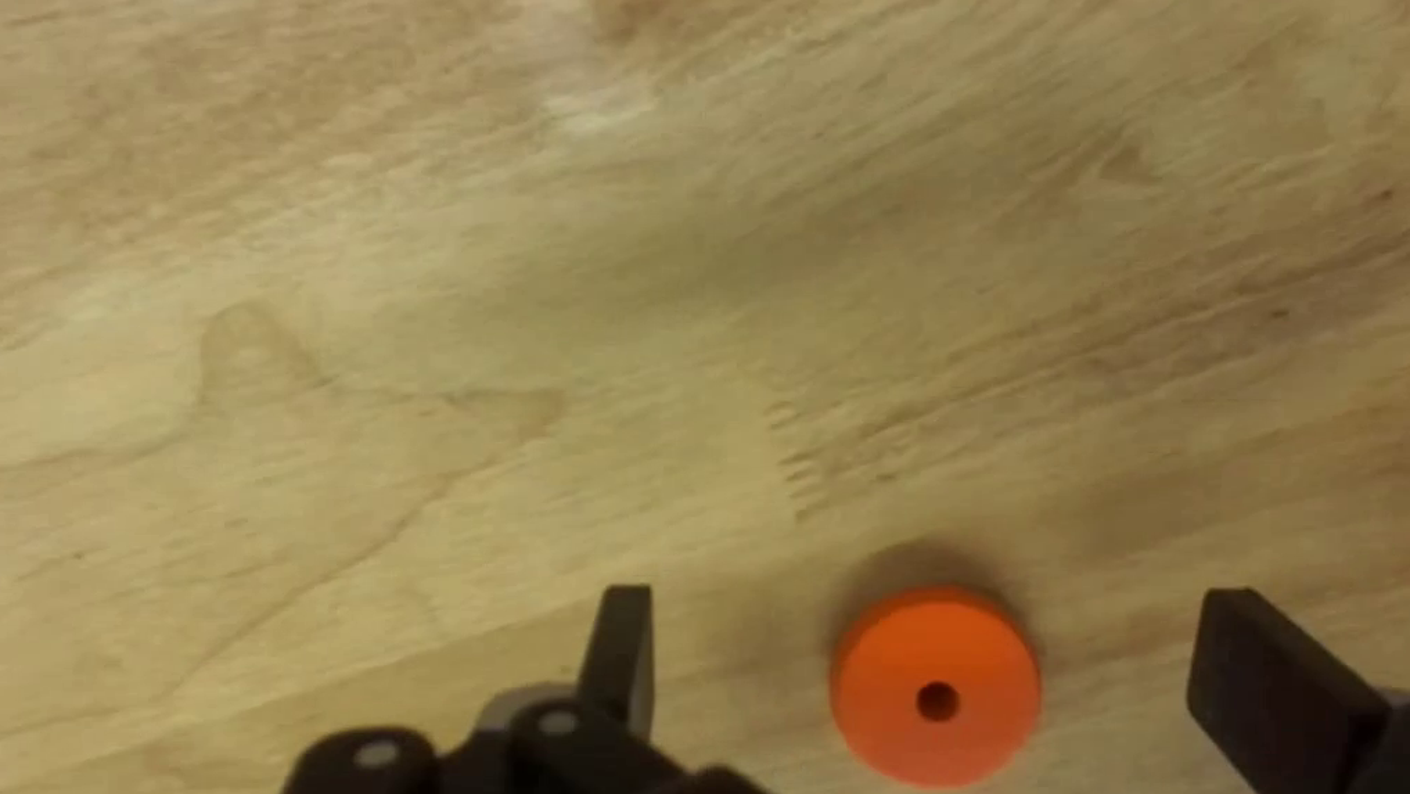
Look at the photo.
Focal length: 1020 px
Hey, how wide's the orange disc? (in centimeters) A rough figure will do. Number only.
4
